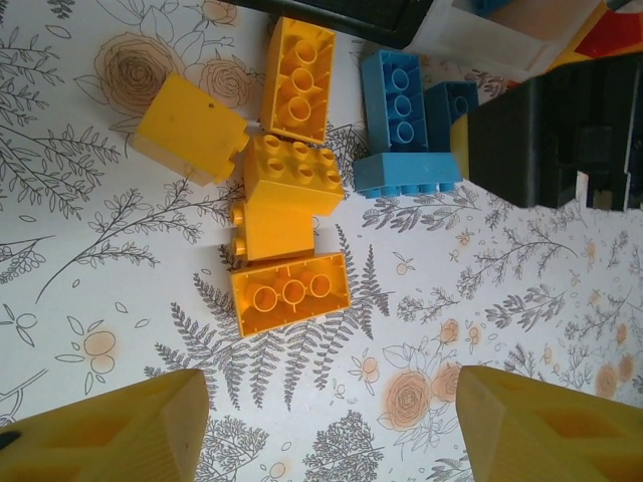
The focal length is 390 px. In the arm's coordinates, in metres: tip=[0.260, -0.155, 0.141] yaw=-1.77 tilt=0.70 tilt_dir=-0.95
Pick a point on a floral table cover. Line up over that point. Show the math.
Floral table cover: pixel (502, 302)
Spot straight below the gripper: (210, 317)
Gap right in the picture ≈ 0.234 m
Gap up in the picture ≈ -0.010 m, ignoring height (the point only appears above the landing spot because of the viewpoint)
Picture right, in the arm's axes = (cos(yaw), sin(yaw)) = (cos(-1.77), sin(-1.77)) = (-0.198, -0.980)
Picture up, in the arm's axes = (-sin(yaw), cos(yaw)) = (0.980, -0.198)
Move = gap right × picture right + gap up × picture up = 0.234 × (-0.198, -0.980) + (-0.010) × (0.980, -0.198) = (-0.056, -0.227) m
Goal = tip + move = (0.260, -0.155) + (-0.056, -0.227) = (0.204, -0.382) m
Length of the move = √((-0.056)² + (-0.227)²) = 0.234 m
Lined up before moving (within 0.02 m)? 0.234 ≥ 0.02, so no
